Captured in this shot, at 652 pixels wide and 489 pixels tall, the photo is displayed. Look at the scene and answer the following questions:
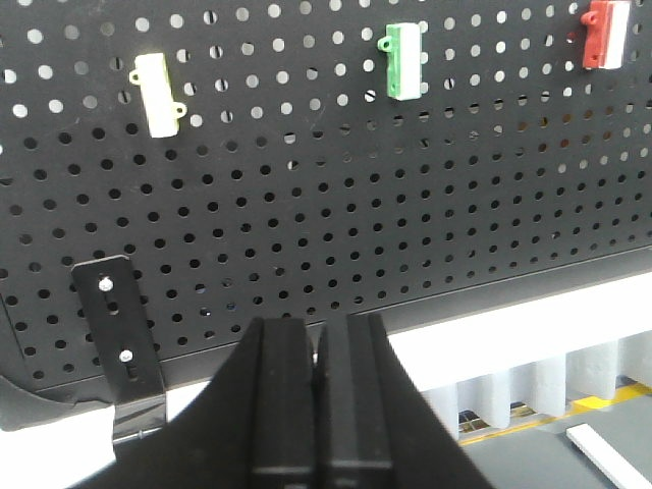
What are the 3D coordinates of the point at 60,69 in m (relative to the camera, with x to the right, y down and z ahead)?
(-0.122, -0.073, 0.242)

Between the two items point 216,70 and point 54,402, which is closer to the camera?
point 216,70

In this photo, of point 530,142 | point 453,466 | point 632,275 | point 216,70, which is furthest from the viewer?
point 632,275

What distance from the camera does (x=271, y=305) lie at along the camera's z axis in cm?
31.1

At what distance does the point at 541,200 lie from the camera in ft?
1.100

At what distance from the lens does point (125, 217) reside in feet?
0.898

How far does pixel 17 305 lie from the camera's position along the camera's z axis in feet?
0.890

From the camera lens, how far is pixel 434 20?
11.01 inches

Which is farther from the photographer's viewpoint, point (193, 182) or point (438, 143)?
point (438, 143)

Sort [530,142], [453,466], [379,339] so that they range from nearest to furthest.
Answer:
[453,466] → [379,339] → [530,142]

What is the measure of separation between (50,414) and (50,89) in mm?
185

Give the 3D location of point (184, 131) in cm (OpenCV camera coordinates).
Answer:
(-6.8, -4.8, 26.5)

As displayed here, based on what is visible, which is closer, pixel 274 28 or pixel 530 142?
pixel 274 28

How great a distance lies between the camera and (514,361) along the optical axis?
13.52 inches

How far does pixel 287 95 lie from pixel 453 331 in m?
0.190

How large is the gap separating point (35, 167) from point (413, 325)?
0.245 m

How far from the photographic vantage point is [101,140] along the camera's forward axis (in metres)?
0.256

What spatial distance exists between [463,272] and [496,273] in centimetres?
2.6

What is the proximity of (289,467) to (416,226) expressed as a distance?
0.260 metres

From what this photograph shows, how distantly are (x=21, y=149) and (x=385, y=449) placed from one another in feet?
0.802

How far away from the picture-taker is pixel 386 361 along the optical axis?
9.3 cm

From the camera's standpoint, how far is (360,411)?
79mm

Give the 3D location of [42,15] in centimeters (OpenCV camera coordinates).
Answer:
(-12.6, -9.6, 23.4)
